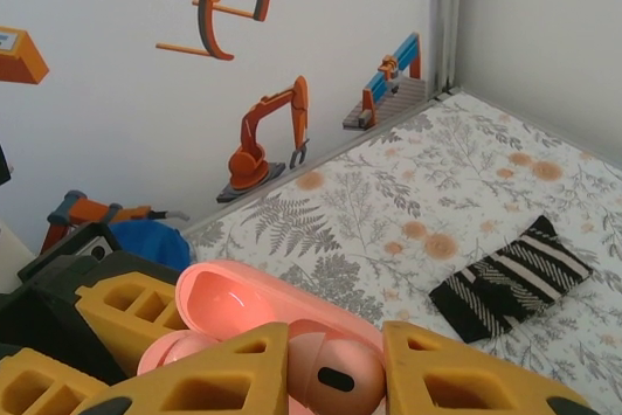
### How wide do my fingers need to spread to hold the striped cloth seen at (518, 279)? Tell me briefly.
Looks like 0.082 m.

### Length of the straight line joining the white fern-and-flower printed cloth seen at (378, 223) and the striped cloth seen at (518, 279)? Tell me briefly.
roughly 0.182 m

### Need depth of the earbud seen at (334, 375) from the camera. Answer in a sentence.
Its depth is about 0.085 m.

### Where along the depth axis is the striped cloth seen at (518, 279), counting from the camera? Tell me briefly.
About 0.496 m.

